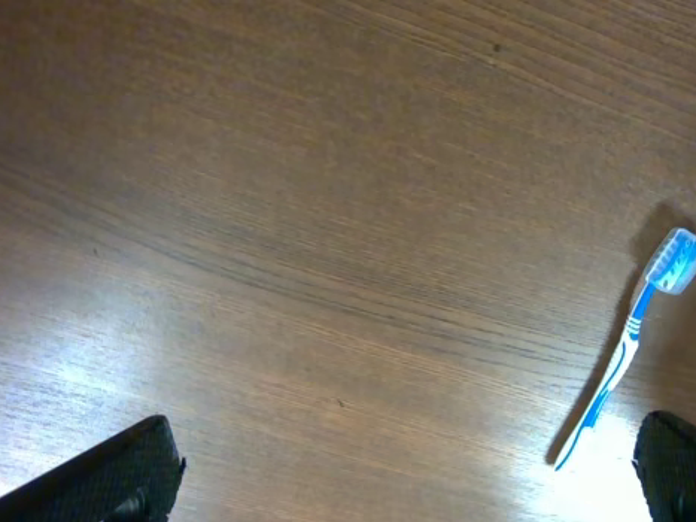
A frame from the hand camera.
range to the blue toothbrush at 681,254 from gripper tips: 24.2 centimetres.
